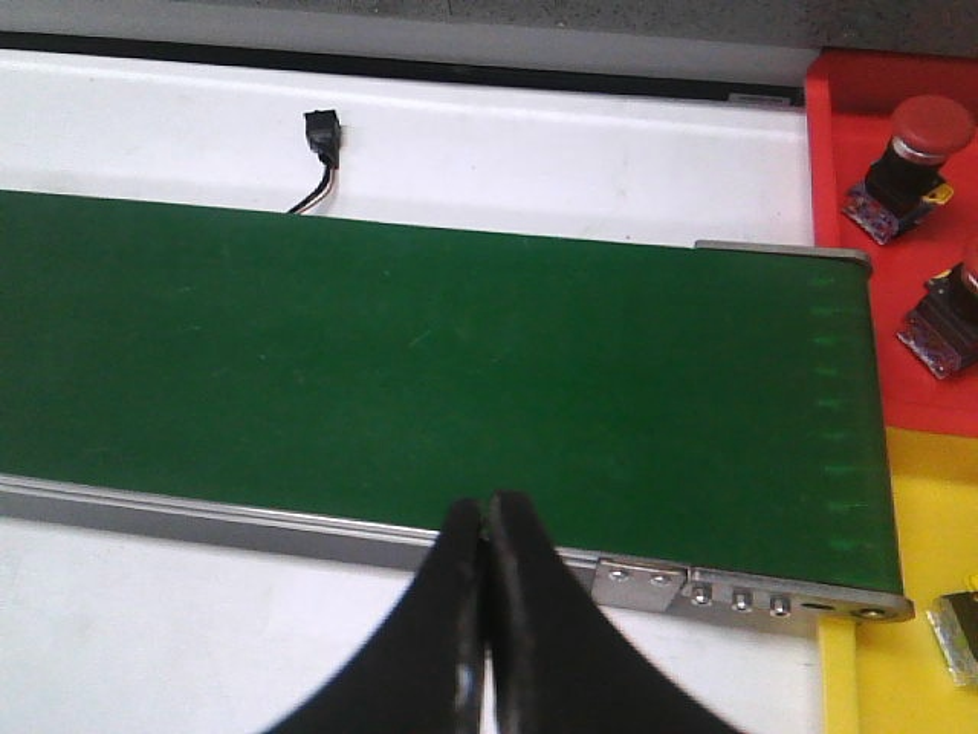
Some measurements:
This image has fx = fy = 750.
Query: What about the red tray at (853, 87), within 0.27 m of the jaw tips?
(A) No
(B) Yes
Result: (A) No
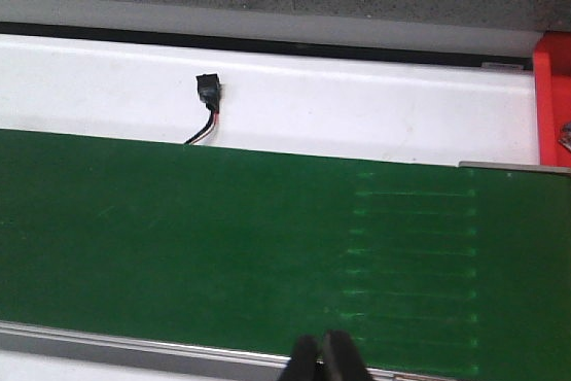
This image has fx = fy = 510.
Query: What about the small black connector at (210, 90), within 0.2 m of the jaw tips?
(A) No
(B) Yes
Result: (A) No
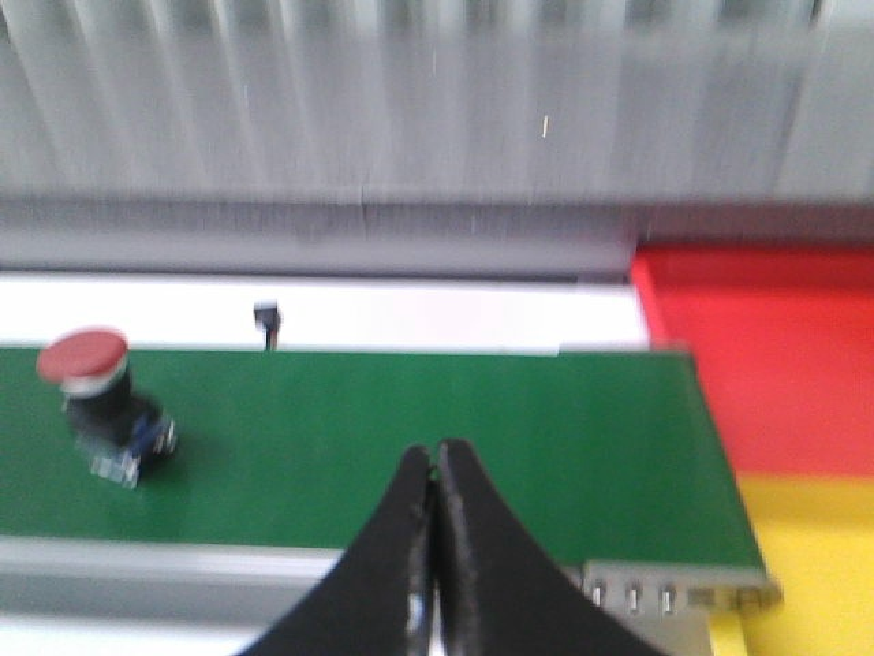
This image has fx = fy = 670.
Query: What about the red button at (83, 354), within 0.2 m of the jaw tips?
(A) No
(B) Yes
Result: (A) No
